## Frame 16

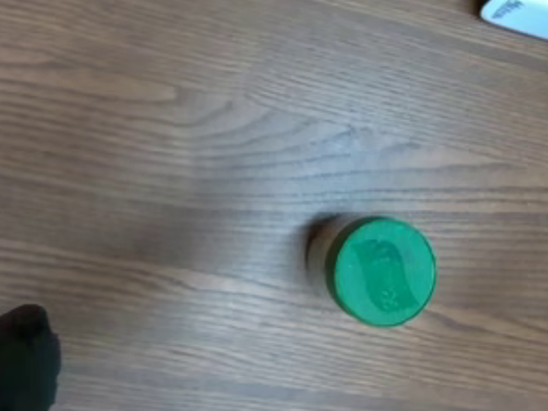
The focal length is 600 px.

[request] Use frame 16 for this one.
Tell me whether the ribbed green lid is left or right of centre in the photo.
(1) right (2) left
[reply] (1) right
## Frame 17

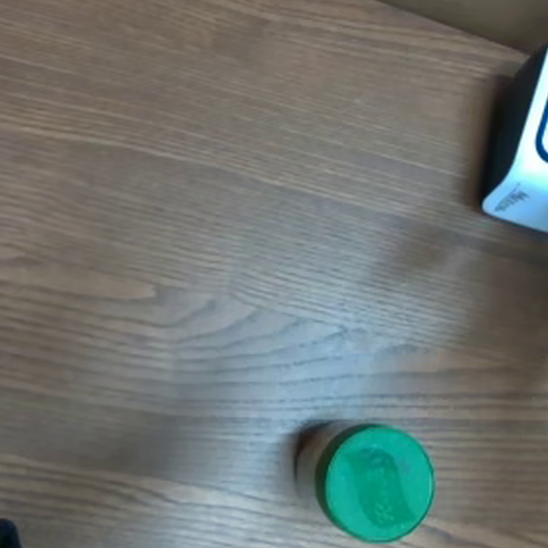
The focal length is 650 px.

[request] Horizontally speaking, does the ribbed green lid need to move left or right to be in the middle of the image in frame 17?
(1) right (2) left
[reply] (2) left
